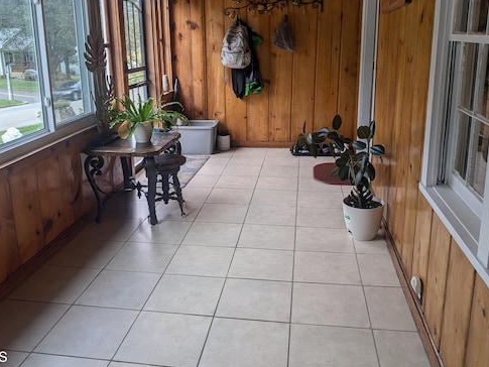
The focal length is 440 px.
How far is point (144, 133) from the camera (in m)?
3.209
